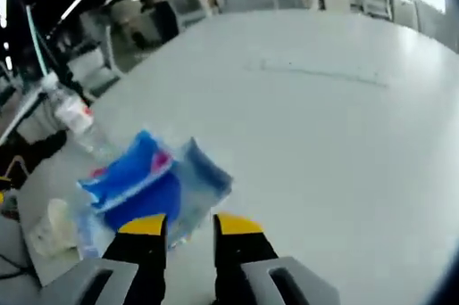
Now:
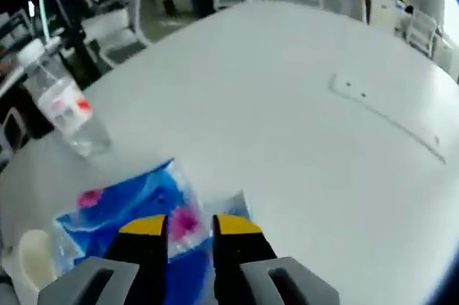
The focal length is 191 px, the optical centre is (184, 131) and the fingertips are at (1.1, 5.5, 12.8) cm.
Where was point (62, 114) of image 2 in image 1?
[74, 119]
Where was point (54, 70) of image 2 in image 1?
[65, 91]
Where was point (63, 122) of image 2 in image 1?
[75, 125]
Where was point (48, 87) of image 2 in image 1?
[63, 102]
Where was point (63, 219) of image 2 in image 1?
[83, 180]
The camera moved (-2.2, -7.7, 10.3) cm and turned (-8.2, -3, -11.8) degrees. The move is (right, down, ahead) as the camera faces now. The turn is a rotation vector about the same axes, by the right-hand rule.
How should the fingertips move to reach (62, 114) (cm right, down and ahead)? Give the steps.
Same point in image 1: (74, 119)
Lens distortion: too large to triangulate
Depth ≈ 17.7 cm
Right of the camera ≈ -13.4 cm
Down from the camera ≈ -1.8 cm
Offset = (right, down, depth) - fingertips = (-13.4, -1.8, 17.7) - (1.1, 5.5, 12.8) = (-14.5, -7.3, 4.9) cm
Would closing now pinch that exact spot? no
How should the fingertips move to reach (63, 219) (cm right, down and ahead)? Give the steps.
Same point in image 1: (83, 180)
Lens distortion: too large to triangulate
Depth ≈ 14.1 cm
Right of the camera ≈ -11.5 cm
Down from the camera ≈ 8.5 cm
Offset = (right, down, depth) - fingertips = (-11.5, 8.5, 14.1) - (1.1, 5.5, 12.8) = (-12.6, 3.0, 1.3) cm
Would closing now pinch that exact spot? no
